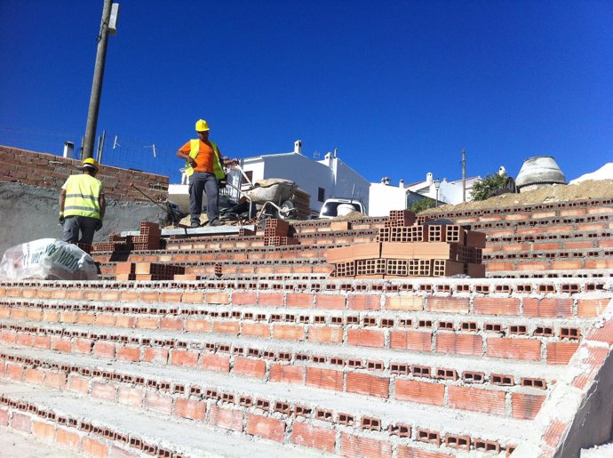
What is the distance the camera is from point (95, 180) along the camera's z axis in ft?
25.6

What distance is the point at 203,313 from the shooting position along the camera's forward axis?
4.10 metres

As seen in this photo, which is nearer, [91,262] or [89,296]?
[89,296]

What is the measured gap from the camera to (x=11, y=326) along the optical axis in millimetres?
5332

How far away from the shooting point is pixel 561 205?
5973 millimetres

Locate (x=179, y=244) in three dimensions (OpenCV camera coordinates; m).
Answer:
(-2.02, 0.24, 8.28)

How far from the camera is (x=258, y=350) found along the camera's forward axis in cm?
337

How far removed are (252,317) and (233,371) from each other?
1.51ft

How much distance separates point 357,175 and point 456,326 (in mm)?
40912

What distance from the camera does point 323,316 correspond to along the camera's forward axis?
11.2ft

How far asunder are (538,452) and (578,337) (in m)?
0.86

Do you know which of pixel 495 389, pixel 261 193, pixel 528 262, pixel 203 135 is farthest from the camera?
pixel 261 193

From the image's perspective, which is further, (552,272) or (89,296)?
(89,296)

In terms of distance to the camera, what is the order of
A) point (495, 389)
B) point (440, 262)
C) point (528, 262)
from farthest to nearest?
point (528, 262) → point (440, 262) → point (495, 389)

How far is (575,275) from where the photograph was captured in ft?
11.6

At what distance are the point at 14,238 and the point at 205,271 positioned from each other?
15.3ft

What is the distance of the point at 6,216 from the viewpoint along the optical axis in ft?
30.7

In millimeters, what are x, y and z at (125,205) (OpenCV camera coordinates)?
(-3648, -466, 10477)

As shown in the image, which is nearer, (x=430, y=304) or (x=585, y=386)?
(x=585, y=386)

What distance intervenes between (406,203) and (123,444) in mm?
36833

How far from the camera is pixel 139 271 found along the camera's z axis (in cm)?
556

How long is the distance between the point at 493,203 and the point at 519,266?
623 cm

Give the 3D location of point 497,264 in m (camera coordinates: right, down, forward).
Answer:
(1.88, 0.35, 5.12)
